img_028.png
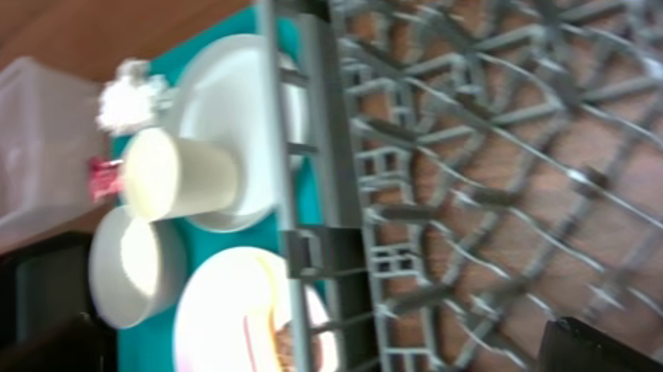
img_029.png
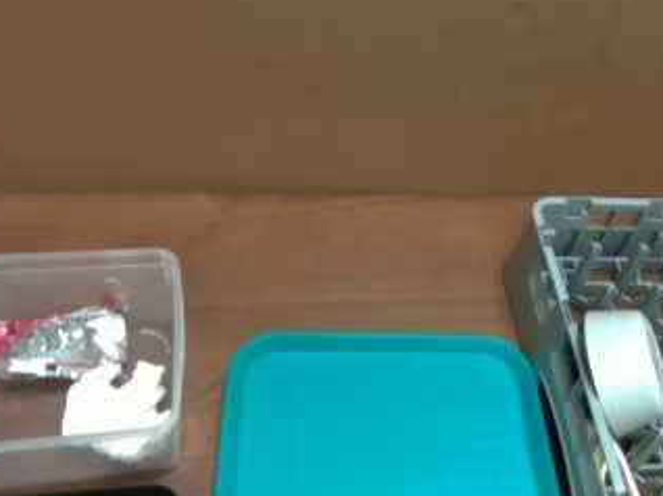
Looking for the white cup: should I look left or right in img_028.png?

left

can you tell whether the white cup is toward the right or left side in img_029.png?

right

